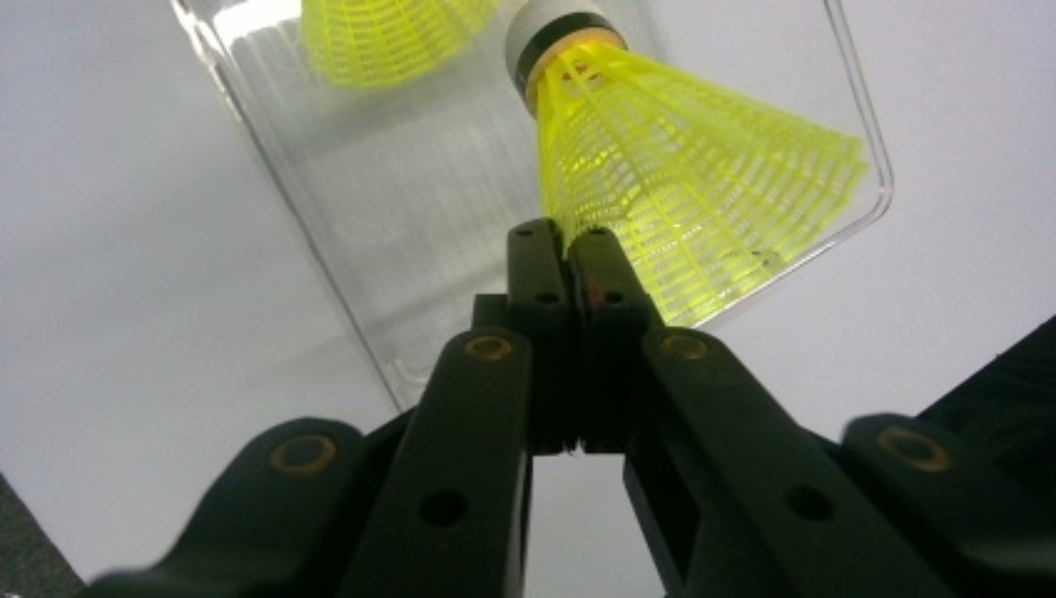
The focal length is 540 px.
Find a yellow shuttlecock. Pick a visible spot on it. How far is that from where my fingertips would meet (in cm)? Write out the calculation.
Where the fingertips would meet: at (552, 275), depth ≈ 10.8 cm
Yellow shuttlecock: at (379, 43), depth ≈ 17.8 cm
Forward = object depth − fingertip depth = 17.8 − 10.8 = 7.0 cm
Right of the fingertips ≈ -5.4 cm
Down from the fingertips ≈ -8.0 cm
Straight-line distance = √(forward² + right² + down²) = √(7.0² + (-5.4)² + (-8.0)²) = 11.9 cm
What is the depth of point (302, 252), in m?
0.18
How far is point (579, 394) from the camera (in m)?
0.09
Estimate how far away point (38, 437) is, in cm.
16.6
